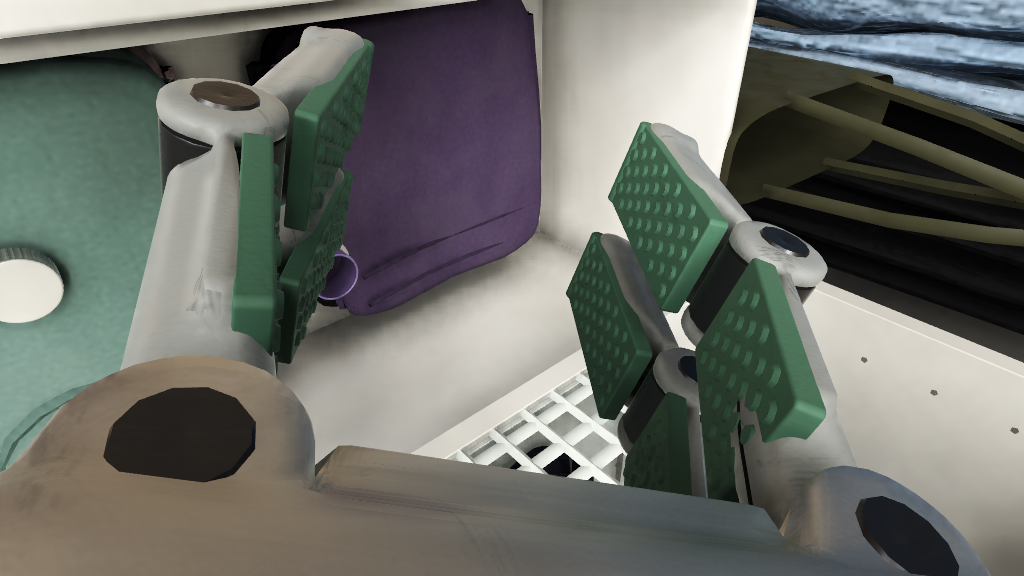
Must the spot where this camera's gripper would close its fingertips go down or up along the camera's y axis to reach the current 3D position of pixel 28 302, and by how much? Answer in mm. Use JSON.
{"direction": "down", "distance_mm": 23}

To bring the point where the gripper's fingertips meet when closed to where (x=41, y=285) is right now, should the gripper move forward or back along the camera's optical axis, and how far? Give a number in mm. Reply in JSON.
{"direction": "forward", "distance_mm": 157}

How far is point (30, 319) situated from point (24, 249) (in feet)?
0.11

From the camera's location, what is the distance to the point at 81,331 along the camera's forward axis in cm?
31.9

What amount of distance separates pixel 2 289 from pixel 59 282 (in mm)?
21

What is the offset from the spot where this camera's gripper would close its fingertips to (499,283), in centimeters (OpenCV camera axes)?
(-0.6, 1.1, 44.4)

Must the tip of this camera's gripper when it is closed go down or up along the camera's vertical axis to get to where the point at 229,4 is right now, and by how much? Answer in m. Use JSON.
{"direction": "up", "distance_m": 0.067}

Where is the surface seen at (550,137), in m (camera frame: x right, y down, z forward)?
(0.039, -0.151, 0.588)

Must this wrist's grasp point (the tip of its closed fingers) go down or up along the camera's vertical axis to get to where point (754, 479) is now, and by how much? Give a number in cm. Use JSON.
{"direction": "down", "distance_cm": 3.6}

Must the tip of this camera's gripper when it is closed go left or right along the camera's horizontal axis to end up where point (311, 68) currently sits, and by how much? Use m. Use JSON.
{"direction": "left", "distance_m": 0.027}

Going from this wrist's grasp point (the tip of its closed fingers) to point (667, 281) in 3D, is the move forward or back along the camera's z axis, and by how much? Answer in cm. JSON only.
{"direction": "back", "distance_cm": 2.1}

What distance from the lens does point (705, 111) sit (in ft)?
1.47

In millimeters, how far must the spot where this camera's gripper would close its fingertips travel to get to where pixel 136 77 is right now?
254

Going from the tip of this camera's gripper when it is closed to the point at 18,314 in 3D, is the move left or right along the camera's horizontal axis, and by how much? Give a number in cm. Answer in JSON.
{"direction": "left", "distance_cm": 23.2}

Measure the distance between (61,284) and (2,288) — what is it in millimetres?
22

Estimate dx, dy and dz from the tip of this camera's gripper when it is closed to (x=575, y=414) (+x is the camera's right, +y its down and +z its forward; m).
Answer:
(0.045, 0.093, 0.232)

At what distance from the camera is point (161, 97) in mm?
74

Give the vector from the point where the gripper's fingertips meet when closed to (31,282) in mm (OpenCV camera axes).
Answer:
(-224, 13, 153)

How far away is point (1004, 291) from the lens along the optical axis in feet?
2.32

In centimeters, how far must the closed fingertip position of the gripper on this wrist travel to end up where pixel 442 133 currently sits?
34.4
